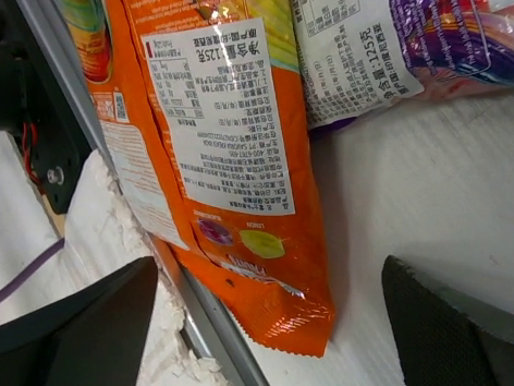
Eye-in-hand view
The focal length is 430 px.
Query: Am I, at my fingertips, closer than 5 cm to the bag located at 430,17?
Result: No.
Query: how far forward along the tool axis is the orange packet relative to the finger tips
Answer in a sentence.
Result: The approach depth from the fingertips to the orange packet is about 3.8 cm.
Query: Left/right offset of the orange packet with respect to the end effector? Answer in a sentence.
Result: Relative to the jaws, the side-to-side position of the orange packet is 2.5 cm left.
